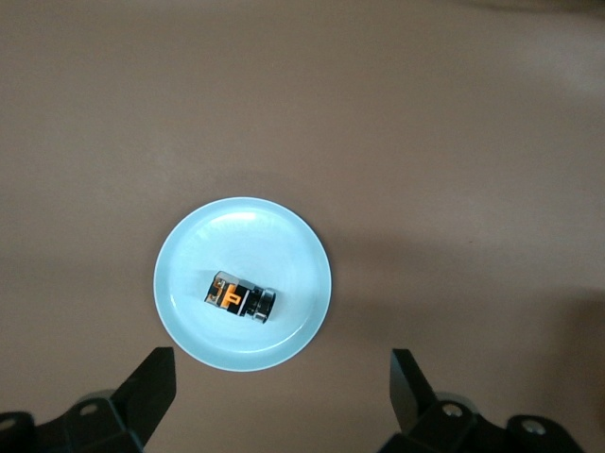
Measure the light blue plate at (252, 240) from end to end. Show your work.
Physical size: about 18.5 cm
Opposite edges: (154, 284), (330, 284)
Size in the image = 330 - 154 = 176 px
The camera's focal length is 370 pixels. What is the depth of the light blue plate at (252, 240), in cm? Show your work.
Depth = focal length * physical size / size in the image = 370 * 18.5 / 176 = 38.9 cm
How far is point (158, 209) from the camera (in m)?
0.394
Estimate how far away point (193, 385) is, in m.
0.404
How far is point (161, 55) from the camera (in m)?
0.386
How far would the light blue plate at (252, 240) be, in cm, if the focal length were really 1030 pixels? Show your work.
Depth = focal length * physical size / size in the image = 1030 * 18.5 / 176 = 108.3 cm
